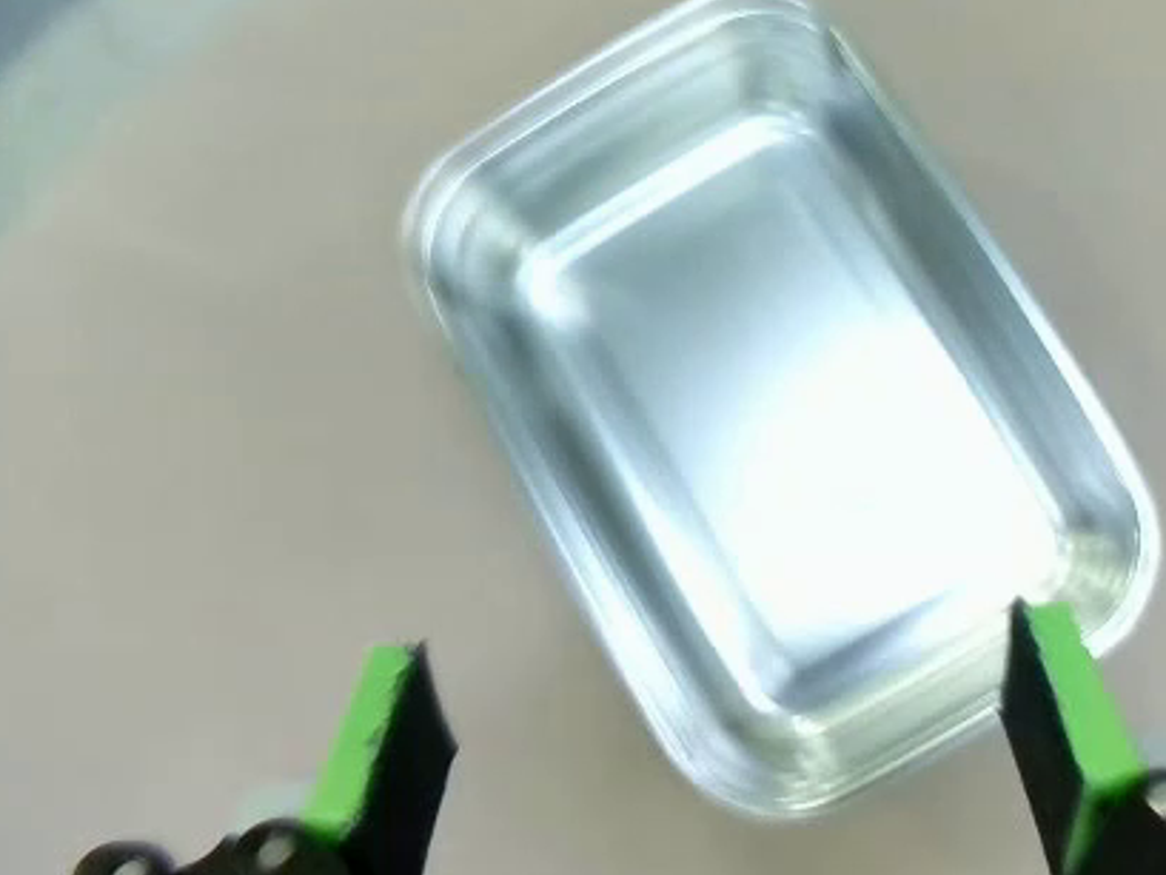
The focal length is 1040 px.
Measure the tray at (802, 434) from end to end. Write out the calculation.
Real span ≈ 19.8 cm
Endpoints: (573, 72), (976, 731)
Span in pixels = √((976 - 573)² + (731 - 72)²) = 772 px
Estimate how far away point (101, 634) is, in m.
0.320
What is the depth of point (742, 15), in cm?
26.3
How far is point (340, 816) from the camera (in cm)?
10.0
